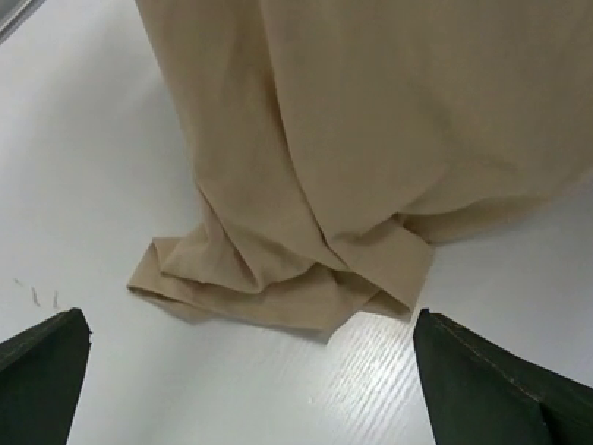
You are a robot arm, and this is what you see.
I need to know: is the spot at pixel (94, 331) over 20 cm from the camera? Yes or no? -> yes
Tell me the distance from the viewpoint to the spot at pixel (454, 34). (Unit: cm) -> Looks like 28.6 cm.
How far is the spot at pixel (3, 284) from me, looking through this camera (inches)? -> It's 17.2 in away.
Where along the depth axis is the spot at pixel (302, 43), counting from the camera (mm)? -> Approximately 291 mm.
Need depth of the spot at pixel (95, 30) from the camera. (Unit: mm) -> Approximately 550 mm.
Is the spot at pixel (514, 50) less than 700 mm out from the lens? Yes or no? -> yes
